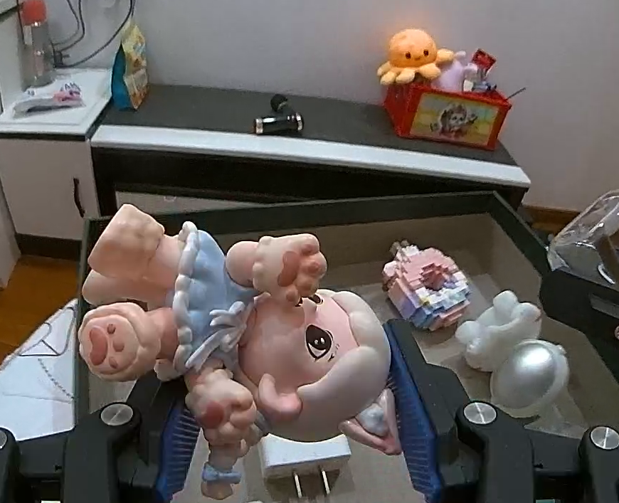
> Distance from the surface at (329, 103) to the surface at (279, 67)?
0.185 meters
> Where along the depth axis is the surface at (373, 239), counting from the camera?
0.289 meters
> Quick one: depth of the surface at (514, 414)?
0.217 meters
